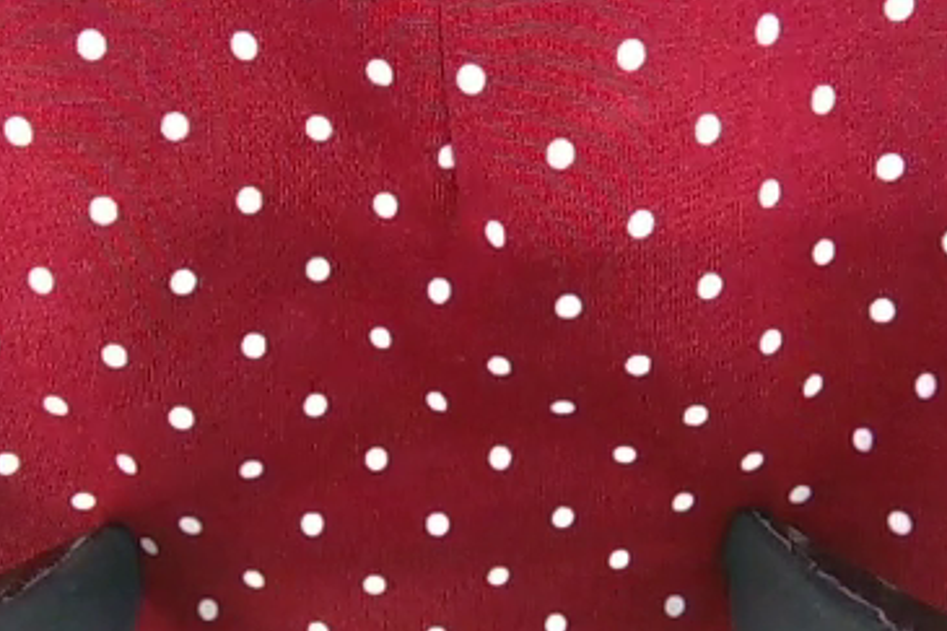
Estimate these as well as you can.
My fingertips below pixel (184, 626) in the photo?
no

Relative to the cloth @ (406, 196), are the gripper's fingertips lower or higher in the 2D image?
lower

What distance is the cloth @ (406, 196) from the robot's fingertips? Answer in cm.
5.1 centimetres

